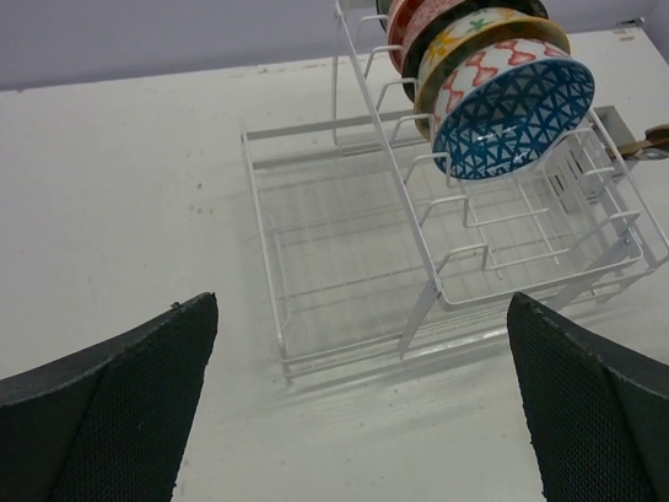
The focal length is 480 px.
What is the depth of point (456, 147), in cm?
37.3
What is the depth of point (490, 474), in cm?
48.7
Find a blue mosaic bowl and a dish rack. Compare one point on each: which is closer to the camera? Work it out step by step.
Blue mosaic bowl: at (518, 92), depth ~ 36.8 cm
Dish rack: at (398, 260), depth ~ 59.0 cm
Depths: 36.8 < 59.0
Closer to the camera: blue mosaic bowl
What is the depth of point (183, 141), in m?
0.64
